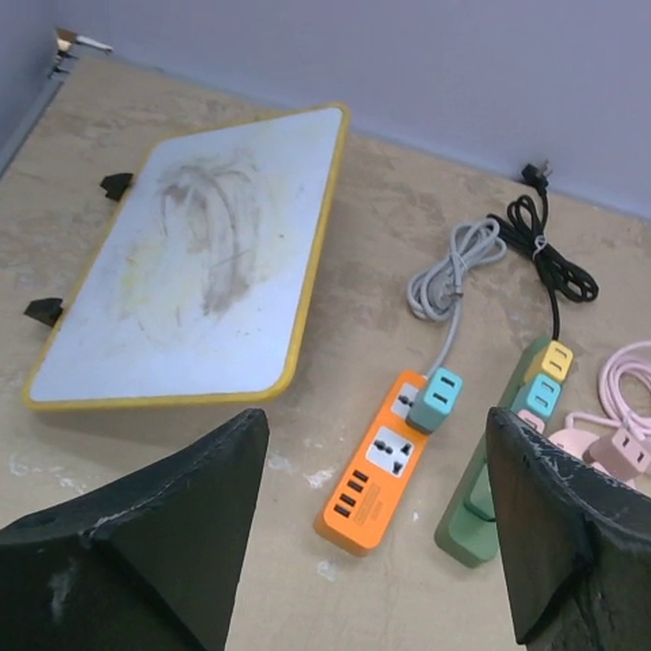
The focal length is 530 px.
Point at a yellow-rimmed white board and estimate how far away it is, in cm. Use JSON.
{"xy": [189, 305], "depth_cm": 37.8}
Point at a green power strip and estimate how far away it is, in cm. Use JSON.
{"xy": [467, 535], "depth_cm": 42.2}
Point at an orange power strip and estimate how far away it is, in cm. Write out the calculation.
Location: (354, 518)
Endpoints: (358, 448), (410, 478)
Size in the image = sqrt((410 - 358)^2 + (478 - 448)^2) = 60 px
Actual size ≈ 4.9 cm
Distance = focal length * actual size / size in the image = 530 * 4.9 / 60 = 43.3 cm
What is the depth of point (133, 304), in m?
0.394
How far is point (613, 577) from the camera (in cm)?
6.3
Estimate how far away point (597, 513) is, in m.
0.077
